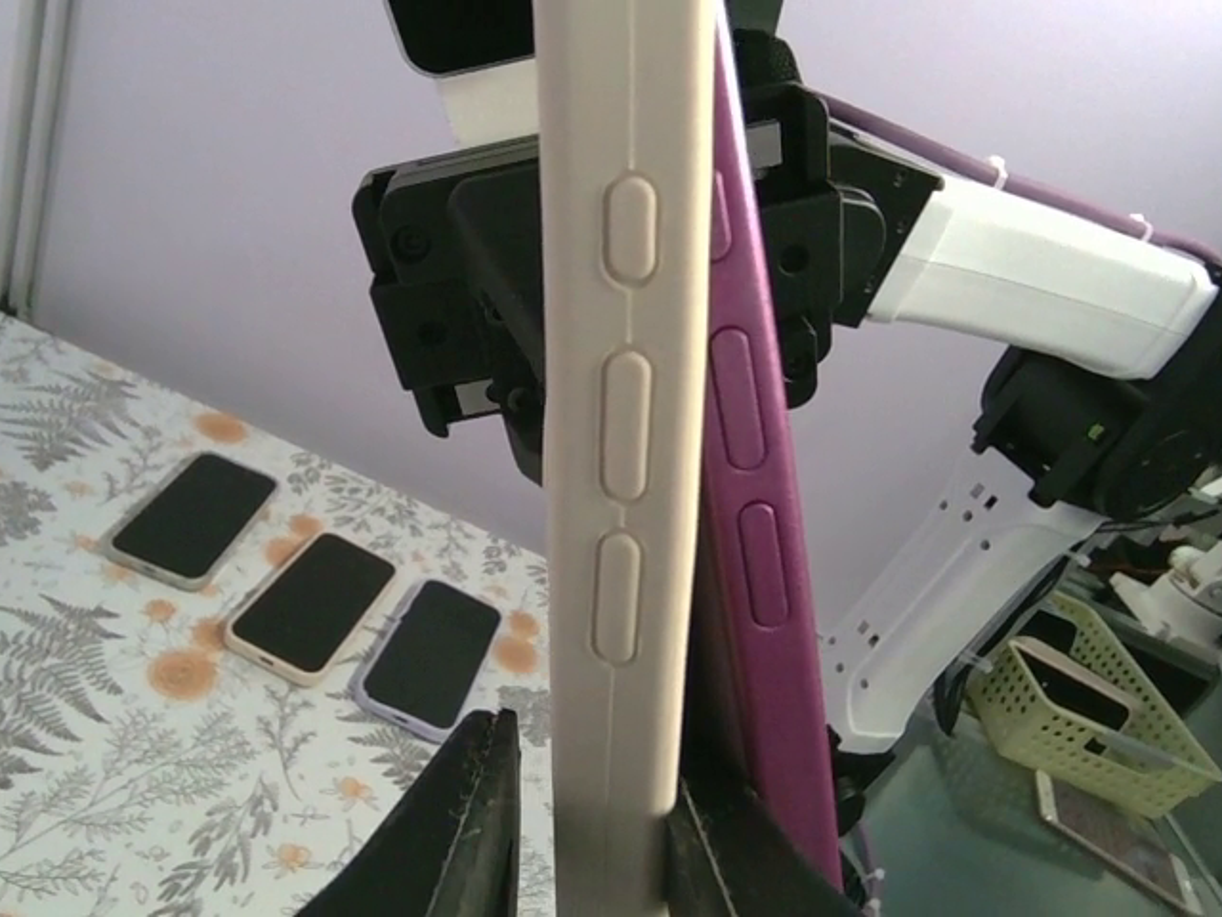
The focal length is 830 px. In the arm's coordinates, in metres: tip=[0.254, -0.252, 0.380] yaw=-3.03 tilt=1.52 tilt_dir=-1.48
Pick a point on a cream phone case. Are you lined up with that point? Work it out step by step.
Cream phone case: pixel (621, 52)
Where the gripper would land if lowered straight down: (582, 755)
Error right in the image ≈ -0.026 m, ignoring height (the point only appears right of the landing spot because of the viewpoint)
Error up in the image ≈ -0.005 m, ignoring height (the point only appears above the landing spot because of the viewpoint)
Image right, in the arm's axes = (cos(yaw), sin(yaw)) = (cos(-3.03), sin(-3.03)) = (-0.994, -0.111)
Image up, in the arm's axes = (-sin(yaw), cos(yaw)) = (0.111, -0.994)
Move = error right · image right + error up · image up = -0.026 · (-0.994, -0.111) + (-0.005) · (0.111, -0.994) = (0.025, 0.008) m
Target = tip + move = (0.254, -0.252) + (0.025, 0.008) = (0.279, -0.244) m
Length of the move = √(0.025² + 0.008²) = 0.026 m
Lined up (within 0.02 m)? 0.026 ≥ 0.02, so no
